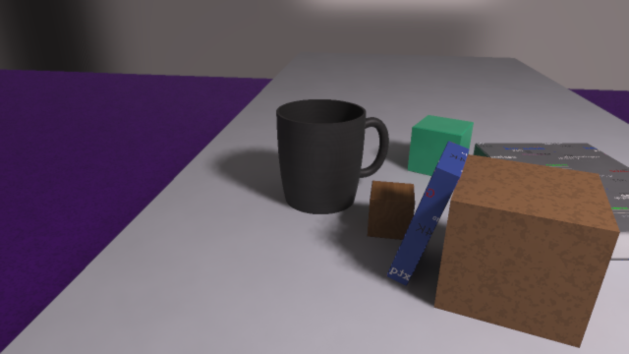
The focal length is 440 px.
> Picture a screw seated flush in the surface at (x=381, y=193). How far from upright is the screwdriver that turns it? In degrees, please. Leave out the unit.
0
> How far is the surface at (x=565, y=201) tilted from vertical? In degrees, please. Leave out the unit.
90
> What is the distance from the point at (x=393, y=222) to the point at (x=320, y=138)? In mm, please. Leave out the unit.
98
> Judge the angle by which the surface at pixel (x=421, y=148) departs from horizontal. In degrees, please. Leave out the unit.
90
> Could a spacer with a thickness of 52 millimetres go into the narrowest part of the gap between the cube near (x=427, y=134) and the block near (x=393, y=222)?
yes
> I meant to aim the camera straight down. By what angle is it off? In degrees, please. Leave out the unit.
65
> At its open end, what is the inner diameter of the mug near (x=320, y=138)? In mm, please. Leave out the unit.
81
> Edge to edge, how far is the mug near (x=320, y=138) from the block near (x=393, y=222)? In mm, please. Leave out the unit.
20
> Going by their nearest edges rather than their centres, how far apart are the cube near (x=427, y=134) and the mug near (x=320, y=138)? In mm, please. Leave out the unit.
58
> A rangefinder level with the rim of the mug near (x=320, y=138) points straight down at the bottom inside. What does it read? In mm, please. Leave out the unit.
90
